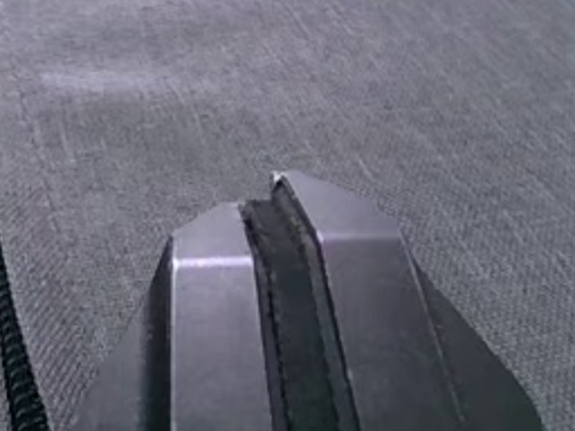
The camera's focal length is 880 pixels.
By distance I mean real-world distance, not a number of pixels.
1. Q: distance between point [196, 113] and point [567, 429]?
0.069 m
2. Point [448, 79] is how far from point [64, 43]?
0.066 m
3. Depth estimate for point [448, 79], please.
0.146 m
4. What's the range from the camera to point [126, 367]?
0.069 m
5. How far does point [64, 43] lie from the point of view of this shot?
0.151 m
